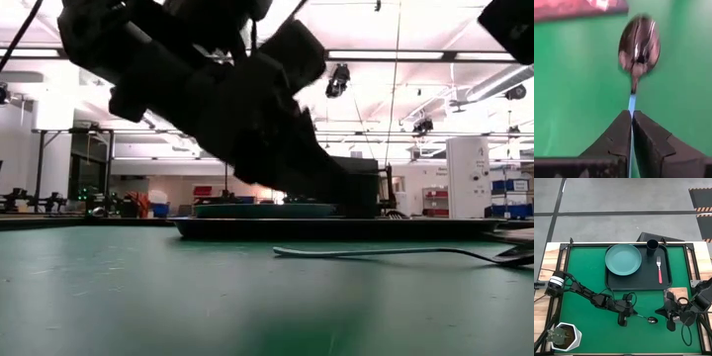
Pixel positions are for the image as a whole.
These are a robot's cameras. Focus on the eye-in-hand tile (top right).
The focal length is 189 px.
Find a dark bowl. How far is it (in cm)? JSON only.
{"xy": [639, 43], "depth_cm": 16.6}
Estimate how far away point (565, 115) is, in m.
0.165
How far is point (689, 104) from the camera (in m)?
0.171
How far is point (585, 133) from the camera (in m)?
0.156
